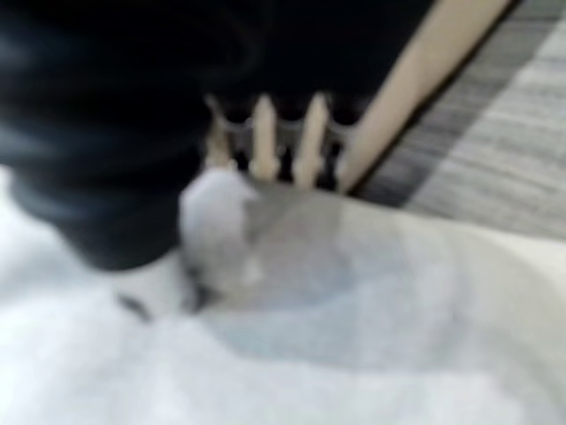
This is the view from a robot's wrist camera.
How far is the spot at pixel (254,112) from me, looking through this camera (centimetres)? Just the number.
17.8
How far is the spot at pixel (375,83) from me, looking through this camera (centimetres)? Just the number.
8.3
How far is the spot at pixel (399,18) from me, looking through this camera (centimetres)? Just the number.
6.6
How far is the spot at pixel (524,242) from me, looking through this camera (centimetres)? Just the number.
19.3
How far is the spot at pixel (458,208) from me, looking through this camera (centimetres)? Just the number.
35.3
